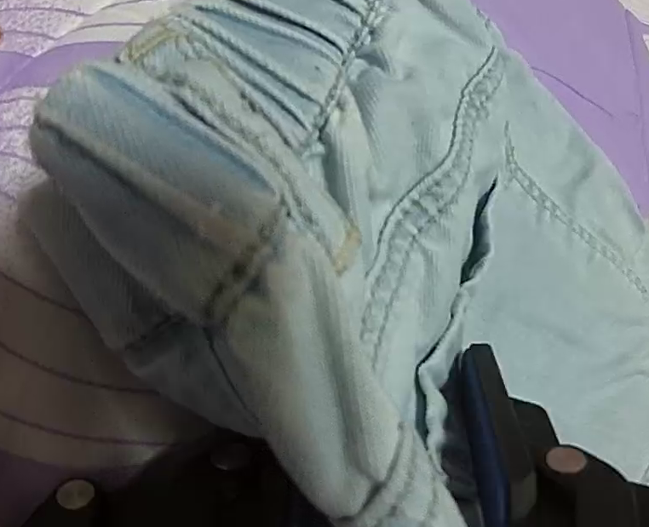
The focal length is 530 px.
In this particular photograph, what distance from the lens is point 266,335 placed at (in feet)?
0.22

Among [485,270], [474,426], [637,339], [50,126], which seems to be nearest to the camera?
[50,126]

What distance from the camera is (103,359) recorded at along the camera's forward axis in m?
0.08

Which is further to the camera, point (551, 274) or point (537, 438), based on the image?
point (551, 274)

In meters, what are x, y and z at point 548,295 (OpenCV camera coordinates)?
(0.065, 0.010, 0.143)

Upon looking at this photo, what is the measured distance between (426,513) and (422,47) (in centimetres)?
8.6

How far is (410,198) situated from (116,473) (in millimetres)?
72

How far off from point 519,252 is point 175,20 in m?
0.11

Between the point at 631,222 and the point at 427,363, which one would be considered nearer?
the point at 427,363

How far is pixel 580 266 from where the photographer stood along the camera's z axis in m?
0.15

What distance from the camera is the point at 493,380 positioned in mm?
97

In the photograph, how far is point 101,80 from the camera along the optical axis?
0.07 m

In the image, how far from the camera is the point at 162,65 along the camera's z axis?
71 mm

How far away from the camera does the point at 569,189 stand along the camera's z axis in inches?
6.15

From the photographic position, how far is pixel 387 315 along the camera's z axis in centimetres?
9.4

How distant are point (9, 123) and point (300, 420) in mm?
75

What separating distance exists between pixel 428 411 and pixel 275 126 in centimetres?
6.2

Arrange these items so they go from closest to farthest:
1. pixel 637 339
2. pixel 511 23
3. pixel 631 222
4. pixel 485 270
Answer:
pixel 485 270 < pixel 637 339 < pixel 631 222 < pixel 511 23

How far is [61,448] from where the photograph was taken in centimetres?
7.4

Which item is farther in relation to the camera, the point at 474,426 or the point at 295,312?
the point at 474,426

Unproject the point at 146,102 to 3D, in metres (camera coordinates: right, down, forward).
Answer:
(-0.025, -0.021, 0.066)

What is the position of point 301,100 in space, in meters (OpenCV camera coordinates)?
(-0.004, -0.025, 0.078)

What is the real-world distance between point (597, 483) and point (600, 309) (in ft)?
0.34
